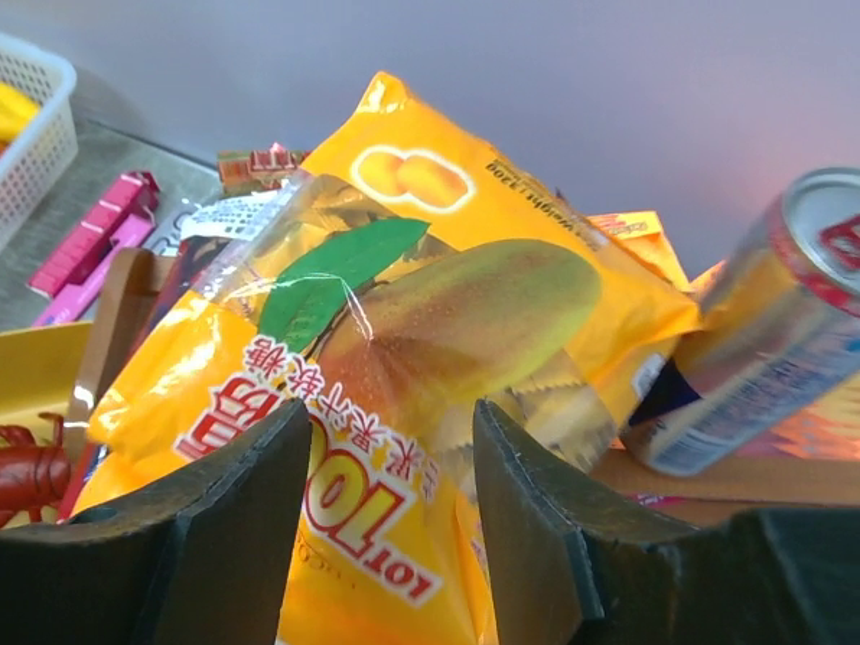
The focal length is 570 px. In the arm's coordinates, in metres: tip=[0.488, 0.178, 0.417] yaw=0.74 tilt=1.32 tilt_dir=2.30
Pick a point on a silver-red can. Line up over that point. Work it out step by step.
Silver-red can: pixel (778, 342)
Spot straight below the gripper: (389, 413)
Offset right in the picture ≈ 0.113 m
Offset up in the picture ≈ 0.024 m
Picture right, in the arm's axes = (cos(yaw), sin(yaw)) = (cos(0.74), sin(0.74)) = (0.738, 0.674)
Picture up, in the arm's axes = (-sin(yaw), cos(yaw)) = (-0.674, 0.738)
Move = offset right · picture right + offset up · picture up = 0.113 · (0.738, 0.674) + 0.024 · (-0.674, 0.738) = (0.067, 0.094) m
New position = tip + move = (0.488, 0.178) + (0.067, 0.094) = (0.555, 0.272) m
Distance to move = √(0.067² + 0.094²) = 0.115 m
Lined up to begin with (within 0.02 m)? 0.115 ≥ 0.02, so no
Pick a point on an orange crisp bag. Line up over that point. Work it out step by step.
Orange crisp bag: pixel (416, 280)
Spot straight below the gripper: (389, 413)
Offset right in the picture ≈ 0.006 m
Offset up in the picture ≈ 0.032 m
Picture right, in the arm's axes = (cos(yaw), sin(yaw)) = (cos(0.74), sin(0.74)) = (0.738, 0.674)
Picture up, in the arm's axes = (-sin(yaw), cos(yaw)) = (-0.674, 0.738)
Move = offset right · picture right + offset up · picture up = 0.006 · (0.738, 0.674) + 0.032 · (-0.674, 0.738) = (-0.017, 0.028) m
New position = tip + move = (0.488, 0.178) + (-0.017, 0.028) = (0.471, 0.206) m
Distance to move = √((-0.017)² + 0.028²) = 0.033 m
Lined up to begin with (within 0.02 m)? 0.033 ≥ 0.02, so no
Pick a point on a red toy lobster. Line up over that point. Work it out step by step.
Red toy lobster: pixel (20, 476)
Spot straight below the gripper: (389, 413)
Offset right in the picture ≈ -0.292 m
Offset up in the picture ≈ 0.049 m, ignoring height (the point only appears below the landing spot because of the viewpoint)
Picture right, in the arm's axes = (cos(yaw), sin(yaw)) = (cos(0.74), sin(0.74)) = (0.738, 0.674)
Picture up, in the arm's axes = (-sin(yaw), cos(yaw)) = (-0.674, 0.738)
Move = offset right · picture right + offset up · picture up = -0.292 · (0.738, 0.674) + 0.049 · (-0.674, 0.738) = (-0.249, -0.161) m
New position = tip + move = (0.488, 0.178) + (-0.249, -0.161) = (0.239, 0.017) m
Distance to move = √((-0.249)² + (-0.161)²) = 0.297 m
Lined up to begin with (within 0.02 m)? 0.297 ≥ 0.02, so no
